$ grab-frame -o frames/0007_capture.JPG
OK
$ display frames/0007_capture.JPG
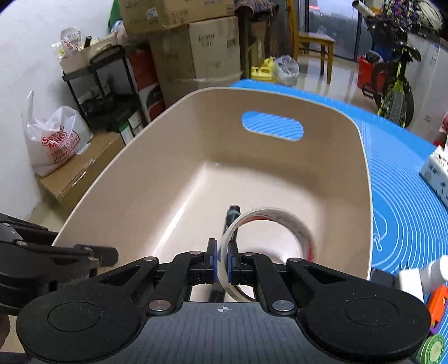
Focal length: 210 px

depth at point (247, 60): 104 cm
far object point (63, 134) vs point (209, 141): Point (63, 134)
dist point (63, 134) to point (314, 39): 189 cm
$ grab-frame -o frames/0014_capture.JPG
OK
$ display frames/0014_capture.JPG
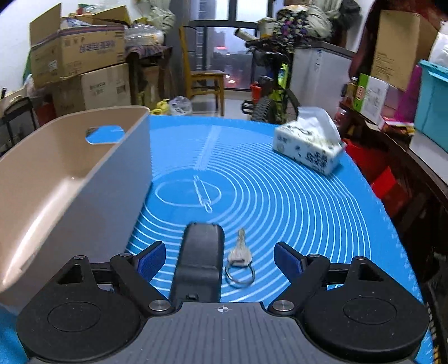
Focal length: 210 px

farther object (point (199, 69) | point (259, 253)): Point (199, 69)
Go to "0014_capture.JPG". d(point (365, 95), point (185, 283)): 111 cm
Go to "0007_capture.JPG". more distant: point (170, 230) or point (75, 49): Point (75, 49)
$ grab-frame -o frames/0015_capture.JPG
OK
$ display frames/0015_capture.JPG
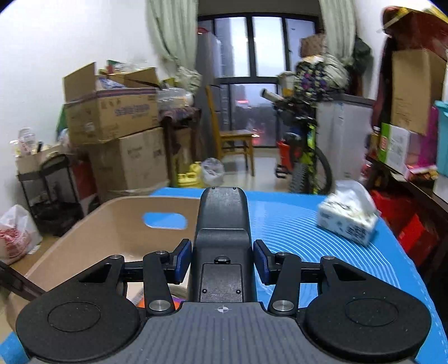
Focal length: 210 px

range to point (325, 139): 154 cm
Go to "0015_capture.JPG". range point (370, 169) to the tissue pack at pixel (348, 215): 95 cm
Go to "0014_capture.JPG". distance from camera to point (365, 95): 77 cm
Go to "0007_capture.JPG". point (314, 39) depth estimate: 127 cm
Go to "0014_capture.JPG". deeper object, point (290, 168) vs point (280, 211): Point (290, 168)
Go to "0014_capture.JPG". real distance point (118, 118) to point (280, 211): 28 cm
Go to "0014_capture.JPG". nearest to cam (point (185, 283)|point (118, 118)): Point (185, 283)
